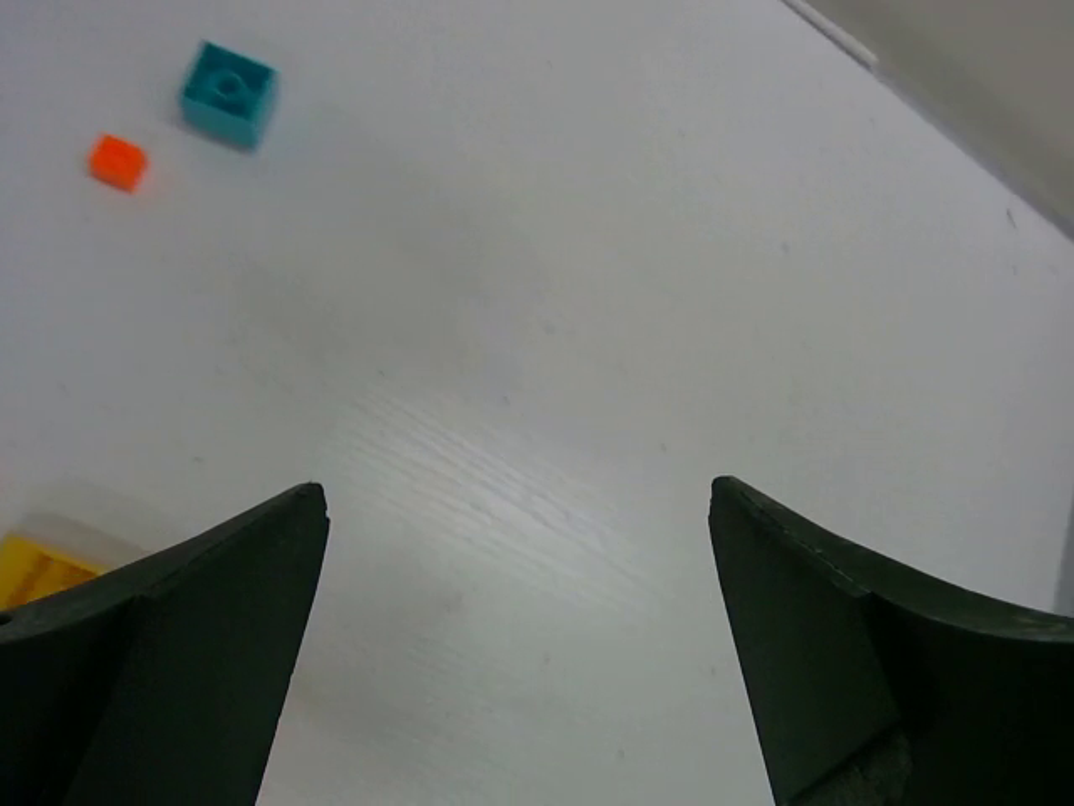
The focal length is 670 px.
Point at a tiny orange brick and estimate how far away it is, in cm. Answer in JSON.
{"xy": [118, 160], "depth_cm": 27.3}
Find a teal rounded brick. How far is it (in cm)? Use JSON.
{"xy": [229, 91], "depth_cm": 28.9}
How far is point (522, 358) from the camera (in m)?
0.328
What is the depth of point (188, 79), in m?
0.280
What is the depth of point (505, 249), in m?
0.338
